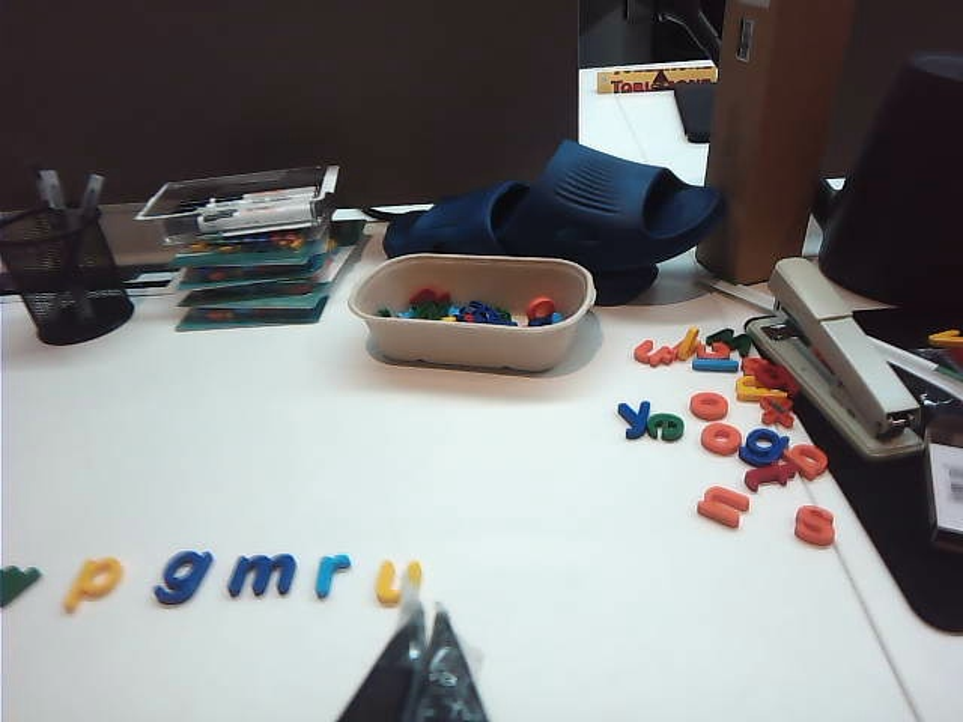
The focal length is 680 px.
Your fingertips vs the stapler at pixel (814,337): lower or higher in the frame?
In the frame, the fingertips appear lower than the stapler at pixel (814,337).

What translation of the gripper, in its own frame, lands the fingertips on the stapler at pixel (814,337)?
Move 21.9 cm right, 14.6 cm down and 34.1 cm forward.

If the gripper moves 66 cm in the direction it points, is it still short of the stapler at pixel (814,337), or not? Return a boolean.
False

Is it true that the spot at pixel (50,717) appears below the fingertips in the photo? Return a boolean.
True.

